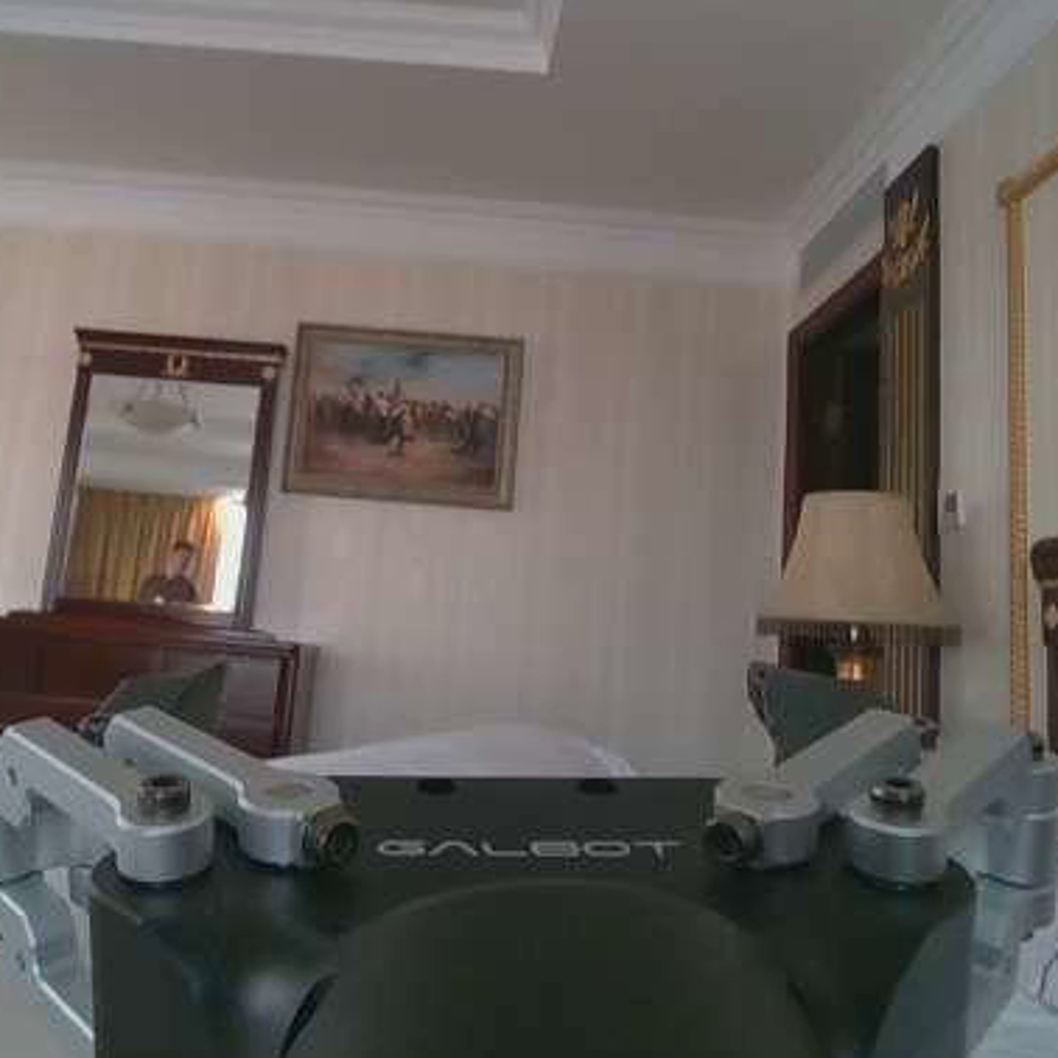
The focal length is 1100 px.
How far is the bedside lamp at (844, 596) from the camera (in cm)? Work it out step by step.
Physical size: about 40.3 cm
Opposite edges: (806, 496), (872, 669)
Size in pixels = sqrt((872 - 806)^2 + (669 - 496)^2) = 185 px
Distance = focal length * physical size / size in pixels = 1100 * 40.3 / 185 = 239.6 cm
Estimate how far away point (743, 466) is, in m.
3.80
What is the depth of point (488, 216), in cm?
397.7
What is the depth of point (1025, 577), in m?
2.15
